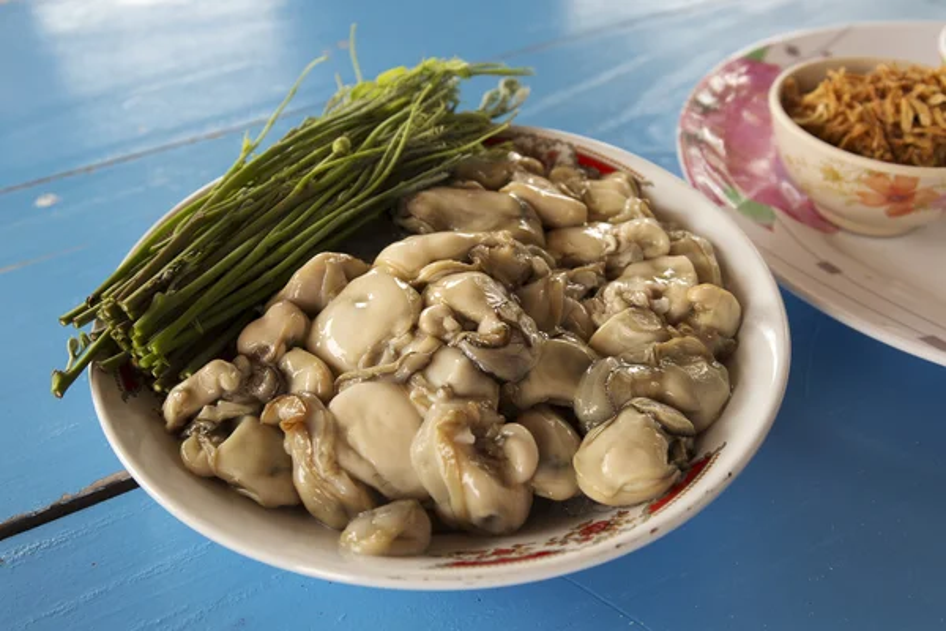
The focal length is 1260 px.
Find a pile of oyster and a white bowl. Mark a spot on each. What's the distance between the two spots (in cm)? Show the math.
Pile of oyster: pixel (475, 363), depth ≈ 41.5 cm
White bowl: pixel (540, 535), depth ≈ 40.8 cm
Gap in the image plane ≈ 5.9 cm
Depth gap = 41.5 − 40.8 = 0.7 cm
Straight-line distance = √(gap in the image plane² + depth gap²) = √(5.9² + 0.7²) = 5.9 cm
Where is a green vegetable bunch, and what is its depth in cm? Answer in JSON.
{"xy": [279, 218], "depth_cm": 47.6}
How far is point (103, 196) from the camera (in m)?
0.644
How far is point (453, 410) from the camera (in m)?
0.403
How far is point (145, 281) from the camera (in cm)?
44.2
